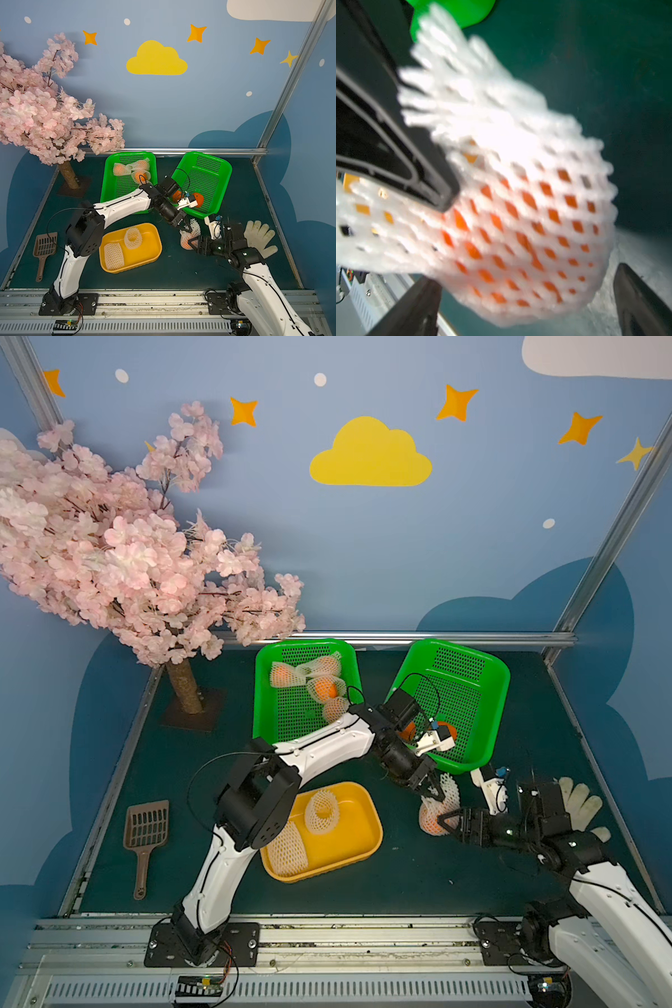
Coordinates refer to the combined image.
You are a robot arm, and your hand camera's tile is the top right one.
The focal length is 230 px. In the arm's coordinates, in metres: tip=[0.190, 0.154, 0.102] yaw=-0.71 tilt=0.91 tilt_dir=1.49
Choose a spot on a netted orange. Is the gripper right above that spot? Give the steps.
Netted orange: at (513, 235)
Where the gripper would land: (523, 282)
Error right in the picture ≈ 0.004 m
Error up in the picture ≈ 0.019 m
Picture right, in the arm's axes = (cos(yaw), sin(yaw)) = (cos(-0.71), sin(-0.71)) = (0.758, -0.652)
Picture up, in the arm's axes = (-sin(yaw), cos(yaw)) = (0.652, 0.758)
Move = error right * picture right + error up * picture up = 0.004 * (0.758, -0.652) + 0.019 * (0.652, 0.758) = (0.015, 0.012) m
Target = tip + move = (0.190, 0.154) + (0.015, 0.012) = (0.205, 0.166) m
Length of the move = sqrt(0.015^2 + 0.012^2) = 0.019 m
Lined up (within 0.02 m)? 0.019 < 0.02, so yes
